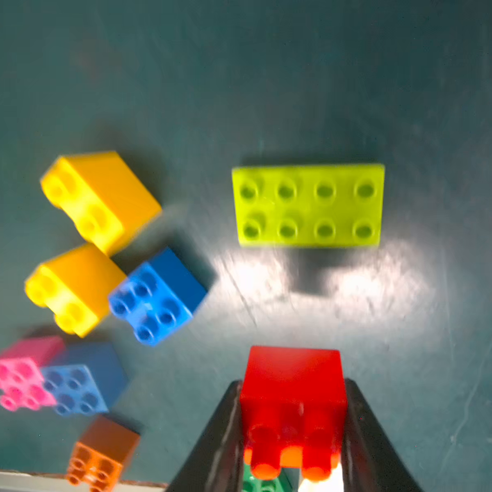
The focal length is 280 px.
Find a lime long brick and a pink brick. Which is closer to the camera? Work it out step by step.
Lime long brick: pixel (299, 206), depth ~ 11.6 cm
Pink brick: pixel (15, 376), depth ~ 16.2 cm
Comparison: 11.6 < 16.2
Answer: lime long brick
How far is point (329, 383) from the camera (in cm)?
8.0
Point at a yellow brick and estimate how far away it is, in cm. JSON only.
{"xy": [92, 185], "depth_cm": 11.4}
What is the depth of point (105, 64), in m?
0.124
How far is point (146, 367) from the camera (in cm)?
17.8
